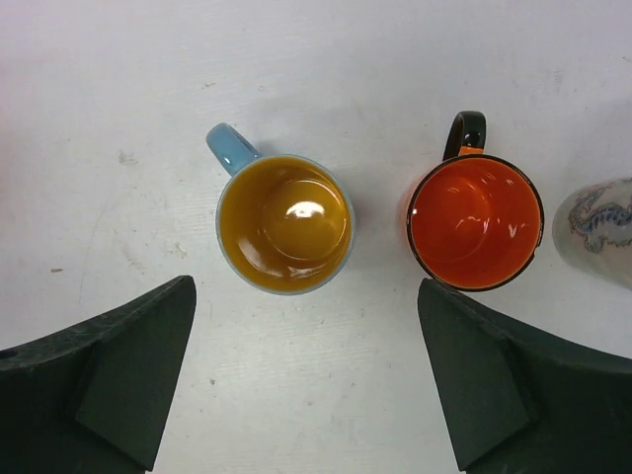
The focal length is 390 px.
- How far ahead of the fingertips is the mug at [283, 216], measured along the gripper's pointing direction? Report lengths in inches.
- 6 in more.
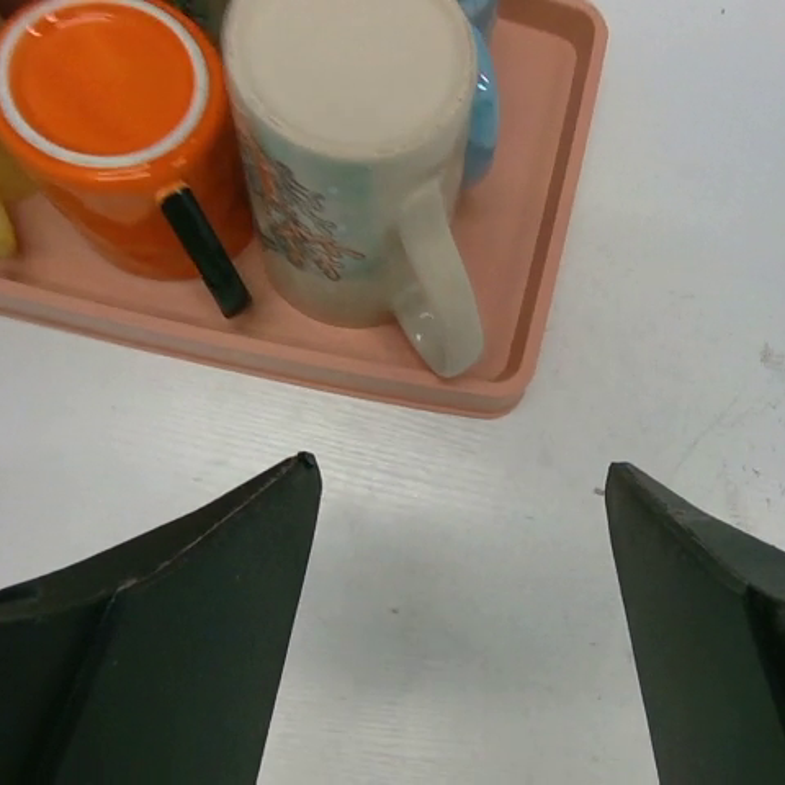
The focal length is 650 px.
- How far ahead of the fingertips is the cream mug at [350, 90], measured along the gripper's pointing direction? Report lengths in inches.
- 4 in more.
